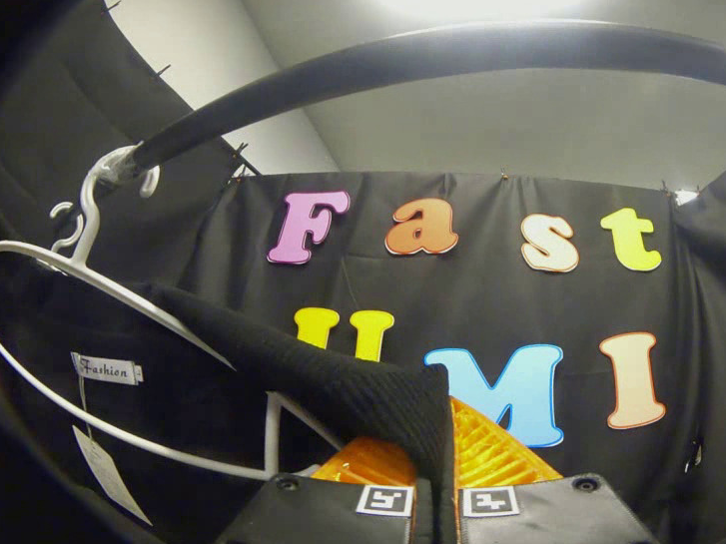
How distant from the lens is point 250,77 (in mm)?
1824

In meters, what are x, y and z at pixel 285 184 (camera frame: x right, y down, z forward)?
(-0.339, -0.405, 1.271)

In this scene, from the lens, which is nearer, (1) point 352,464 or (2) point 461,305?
(1) point 352,464

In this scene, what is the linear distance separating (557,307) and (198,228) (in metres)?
1.274

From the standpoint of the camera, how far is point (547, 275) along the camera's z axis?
0.765 meters

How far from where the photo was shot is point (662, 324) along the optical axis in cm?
55.4

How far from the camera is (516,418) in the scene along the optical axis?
593 millimetres

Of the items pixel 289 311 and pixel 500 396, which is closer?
pixel 500 396

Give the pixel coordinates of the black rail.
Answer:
(496, 58)

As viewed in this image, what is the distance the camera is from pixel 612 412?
1.650 feet

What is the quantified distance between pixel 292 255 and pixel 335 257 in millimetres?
154

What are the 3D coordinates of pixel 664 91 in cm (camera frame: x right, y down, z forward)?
(199.7, -147.8, 111.3)

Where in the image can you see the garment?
(317, 382)

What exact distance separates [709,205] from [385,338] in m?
1.096

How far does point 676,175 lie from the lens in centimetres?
167.3

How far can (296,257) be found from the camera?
1.038 metres

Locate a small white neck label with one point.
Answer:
(107, 369)

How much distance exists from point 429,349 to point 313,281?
420mm

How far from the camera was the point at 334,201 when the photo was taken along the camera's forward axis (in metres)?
1.148
